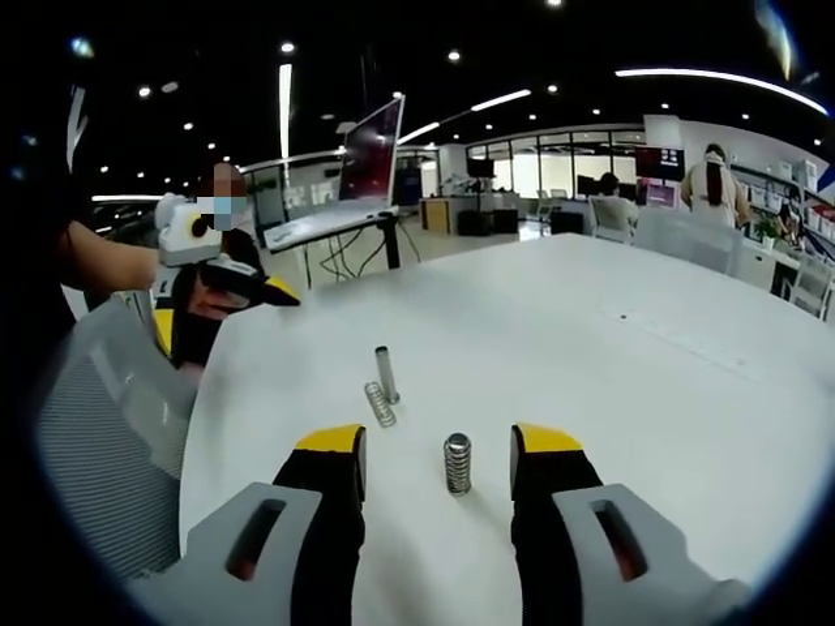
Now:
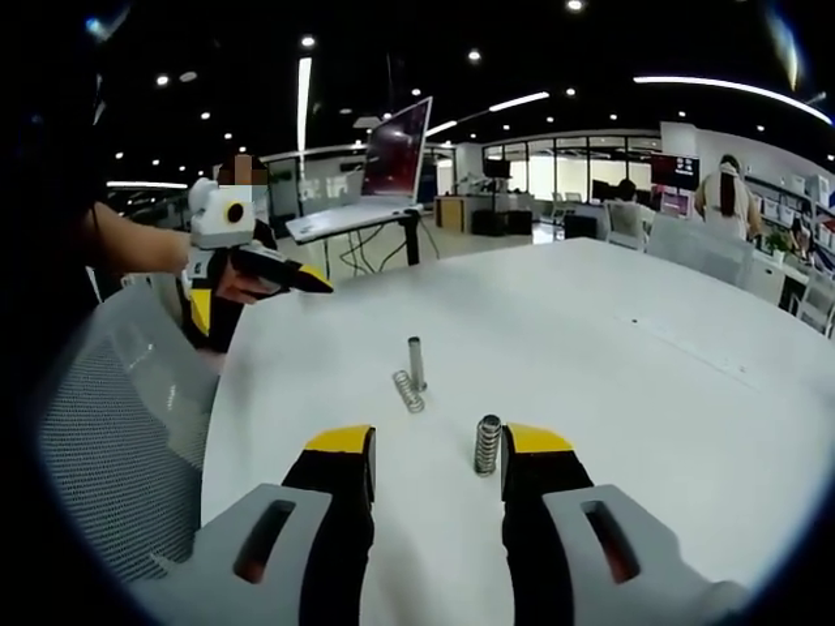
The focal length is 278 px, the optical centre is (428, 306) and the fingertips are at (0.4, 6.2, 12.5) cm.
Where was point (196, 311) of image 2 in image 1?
[158, 332]
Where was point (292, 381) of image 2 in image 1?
[267, 394]
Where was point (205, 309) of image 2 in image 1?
[167, 330]
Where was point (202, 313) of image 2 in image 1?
[164, 334]
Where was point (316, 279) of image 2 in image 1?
[282, 292]
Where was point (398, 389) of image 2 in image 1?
[370, 401]
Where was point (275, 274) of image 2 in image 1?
[243, 288]
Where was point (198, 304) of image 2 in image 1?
[160, 325]
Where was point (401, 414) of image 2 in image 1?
[375, 426]
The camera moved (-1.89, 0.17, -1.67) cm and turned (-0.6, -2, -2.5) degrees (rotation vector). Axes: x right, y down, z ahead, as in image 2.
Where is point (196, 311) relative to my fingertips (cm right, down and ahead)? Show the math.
Match in image 1: (158, 332)
Lens distortion: too large to triangulate
Depth: about 18.9 cm
Right of the camera: about -21.4 cm
Down from the camera: about 0.4 cm
Offset = (right, down, depth) - fingertips = (-21.4, 0.4, 18.9) - (0.4, 6.2, 12.5) = (-21.8, -5.8, 6.4) cm
Between the fingers? no
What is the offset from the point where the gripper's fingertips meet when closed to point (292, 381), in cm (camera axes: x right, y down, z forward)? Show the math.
Match in image 1: (267, 394)
Lens distortion: too large to triangulate
Depth: about 28.9 cm
Right of the camera: about -15.9 cm
Down from the camera: about 8.8 cm
Offset = (right, down, depth) - fingertips = (-15.9, 8.8, 28.9) - (0.4, 6.2, 12.5) = (-16.3, 2.6, 16.4) cm
Between the fingers? no
